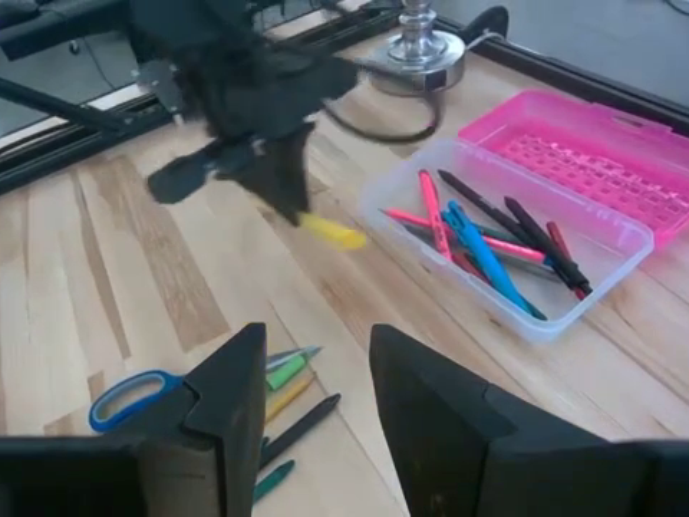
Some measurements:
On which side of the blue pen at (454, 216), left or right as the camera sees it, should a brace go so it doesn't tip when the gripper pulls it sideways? left
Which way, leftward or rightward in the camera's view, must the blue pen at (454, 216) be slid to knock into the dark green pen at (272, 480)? leftward
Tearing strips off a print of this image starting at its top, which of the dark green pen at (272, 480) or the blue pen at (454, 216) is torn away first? the blue pen
